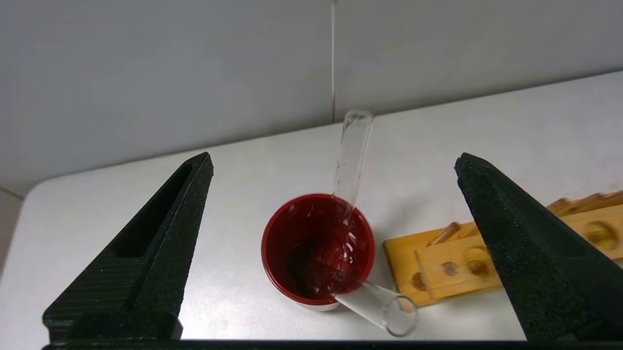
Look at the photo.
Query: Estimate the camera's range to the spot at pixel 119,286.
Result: About 66 mm from the camera.
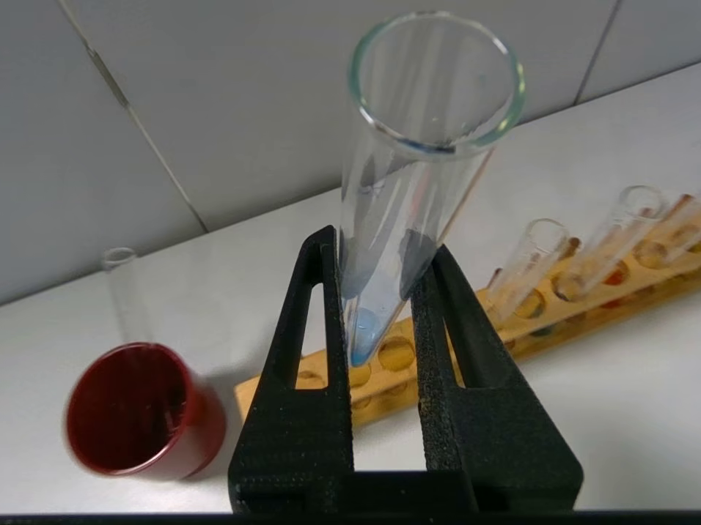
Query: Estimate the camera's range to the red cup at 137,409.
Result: About 345 mm from the camera.
